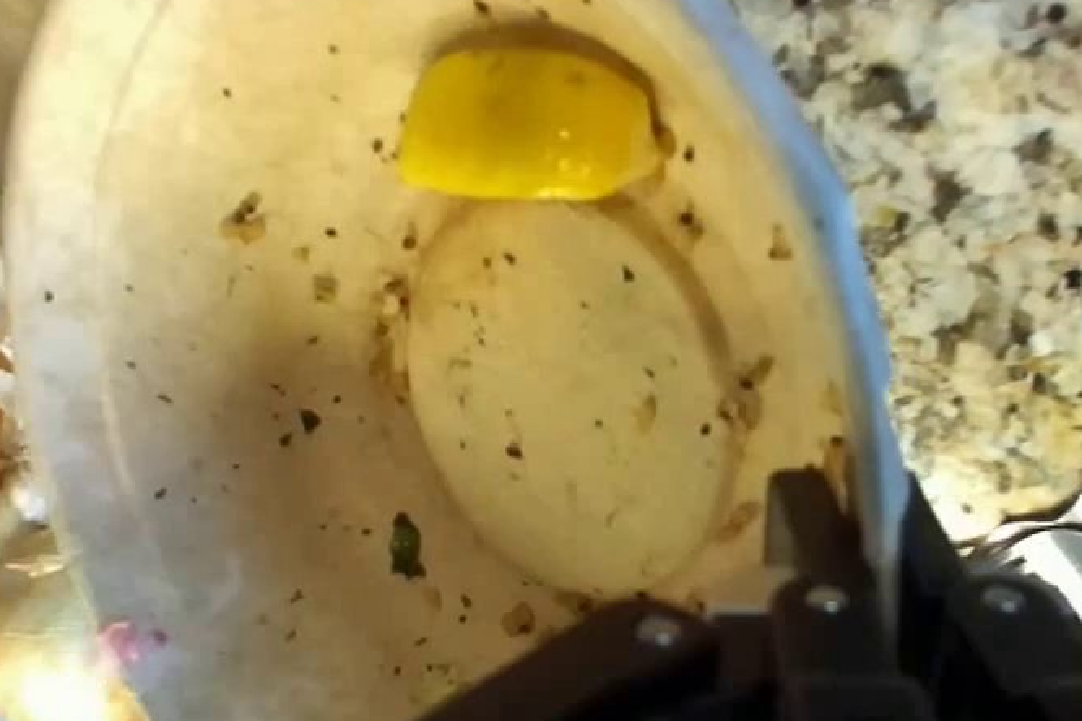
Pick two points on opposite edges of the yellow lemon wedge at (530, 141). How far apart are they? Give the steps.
Actual size: about 2.4 cm
Edge pixels: (530, 47), (530, 198)
Size in pixels = 198 - 47 = 151 px
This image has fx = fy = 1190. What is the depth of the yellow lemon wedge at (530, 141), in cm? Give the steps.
Distance from the camera = focal length * actual size / size in pixels = 1190 * 2.4 / 151 = 18.9 cm
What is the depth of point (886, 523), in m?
0.143
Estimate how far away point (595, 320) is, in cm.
22.4
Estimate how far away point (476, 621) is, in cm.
25.5
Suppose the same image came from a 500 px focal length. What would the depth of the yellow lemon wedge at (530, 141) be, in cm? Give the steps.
Distance from the camera = focal length * actual size / size in pixels = 500 * 2.4 / 151 = 7.9 cm
